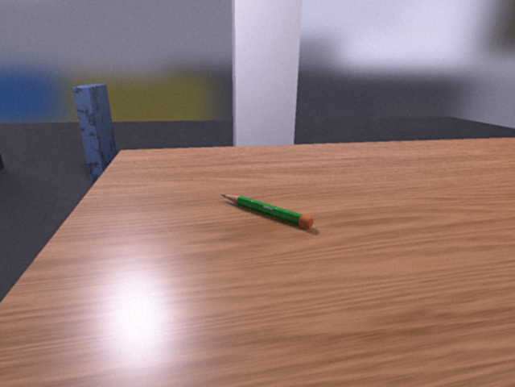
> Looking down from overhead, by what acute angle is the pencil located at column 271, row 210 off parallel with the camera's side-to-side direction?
36°.
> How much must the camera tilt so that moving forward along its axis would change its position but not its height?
22°.
